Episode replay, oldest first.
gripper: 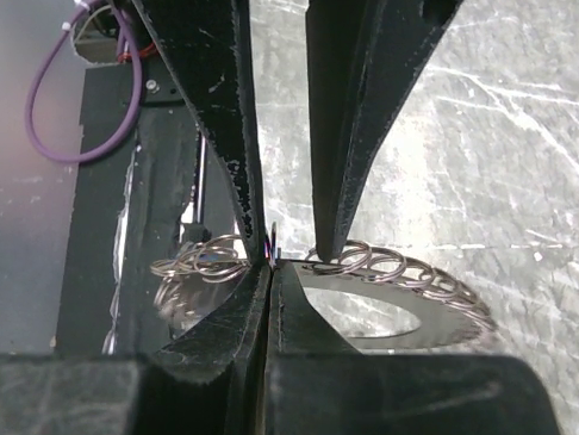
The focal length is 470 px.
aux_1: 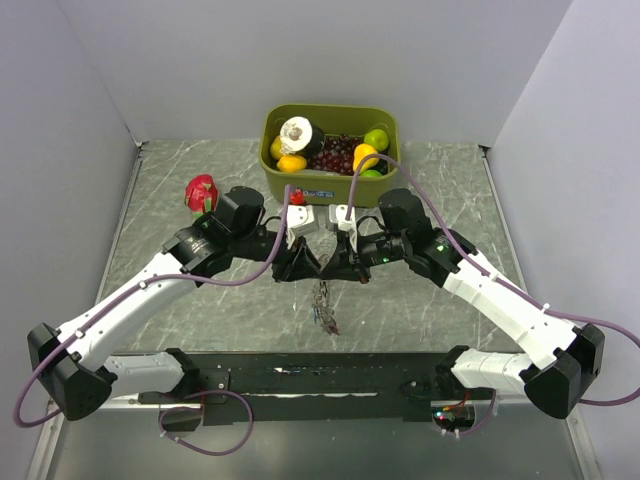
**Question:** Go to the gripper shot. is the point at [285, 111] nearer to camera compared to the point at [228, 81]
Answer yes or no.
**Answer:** no

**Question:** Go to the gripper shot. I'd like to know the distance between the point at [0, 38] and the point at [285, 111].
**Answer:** roughly 33.9 centimeters

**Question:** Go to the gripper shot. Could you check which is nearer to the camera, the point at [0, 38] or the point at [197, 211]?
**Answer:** I'd say the point at [197, 211].

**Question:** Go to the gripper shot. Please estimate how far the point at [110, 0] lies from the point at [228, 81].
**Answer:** About 38.2 centimeters apart.

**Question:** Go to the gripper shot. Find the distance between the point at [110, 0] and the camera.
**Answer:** 40.3 centimeters from the camera.

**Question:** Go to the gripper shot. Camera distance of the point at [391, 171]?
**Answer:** Around 41.7 centimeters.

